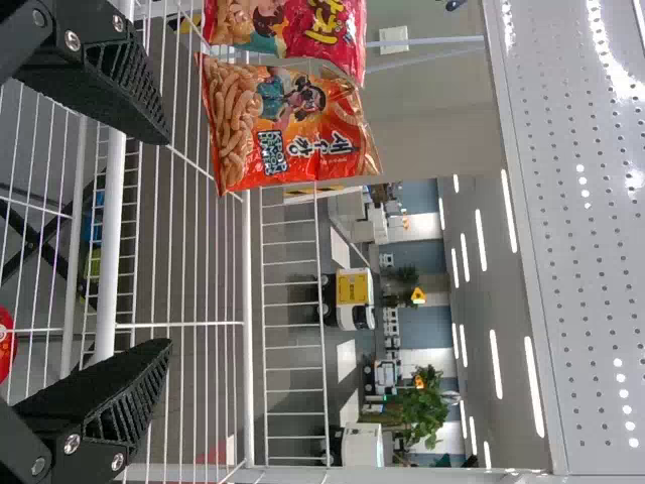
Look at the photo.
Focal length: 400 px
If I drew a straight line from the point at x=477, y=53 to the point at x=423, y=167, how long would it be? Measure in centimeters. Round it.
~64 centimeters
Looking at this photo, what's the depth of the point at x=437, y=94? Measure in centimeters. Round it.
Roughly 157 centimeters from the viewpoint.
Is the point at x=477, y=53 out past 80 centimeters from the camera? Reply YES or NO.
YES.
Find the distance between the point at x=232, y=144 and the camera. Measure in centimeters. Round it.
That's 45 centimeters.
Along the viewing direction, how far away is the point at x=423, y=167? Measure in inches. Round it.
About 83 inches.
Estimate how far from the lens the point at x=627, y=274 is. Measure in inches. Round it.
Estimated at 17 inches.
